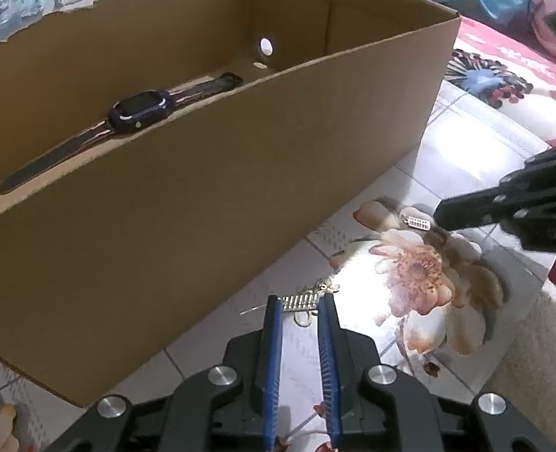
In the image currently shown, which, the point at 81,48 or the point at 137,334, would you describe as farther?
the point at 81,48

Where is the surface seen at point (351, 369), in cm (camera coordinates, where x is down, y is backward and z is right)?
(3.4, -7.8, 1.7)

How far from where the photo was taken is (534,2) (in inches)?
16.78

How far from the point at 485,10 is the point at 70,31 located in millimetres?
659

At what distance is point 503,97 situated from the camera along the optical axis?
0.306 m

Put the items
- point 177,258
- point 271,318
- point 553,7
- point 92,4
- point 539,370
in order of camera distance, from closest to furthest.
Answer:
1. point 271,318
2. point 177,258
3. point 539,370
4. point 92,4
5. point 553,7

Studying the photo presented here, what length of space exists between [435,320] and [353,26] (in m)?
0.228

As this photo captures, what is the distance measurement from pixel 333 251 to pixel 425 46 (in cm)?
13.0

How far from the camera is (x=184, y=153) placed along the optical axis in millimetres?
96

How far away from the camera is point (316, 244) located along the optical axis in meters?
0.205

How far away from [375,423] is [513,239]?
21.0cm

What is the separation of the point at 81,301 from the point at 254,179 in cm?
7.4

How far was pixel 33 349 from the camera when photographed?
0.299 ft

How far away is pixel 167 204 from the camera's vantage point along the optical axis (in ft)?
0.337

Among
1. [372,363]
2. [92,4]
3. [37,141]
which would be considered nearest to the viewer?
[372,363]

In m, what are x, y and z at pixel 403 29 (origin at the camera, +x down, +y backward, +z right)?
(-0.144, -0.220, 0.091)

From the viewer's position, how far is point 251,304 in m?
0.179

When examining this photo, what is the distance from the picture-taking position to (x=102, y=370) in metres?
0.128

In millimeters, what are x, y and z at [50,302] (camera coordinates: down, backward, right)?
(23, -88, -67)

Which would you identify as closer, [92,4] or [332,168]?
[332,168]

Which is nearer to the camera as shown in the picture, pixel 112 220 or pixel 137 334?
pixel 112 220

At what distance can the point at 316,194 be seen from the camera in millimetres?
180

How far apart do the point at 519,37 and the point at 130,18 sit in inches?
25.95
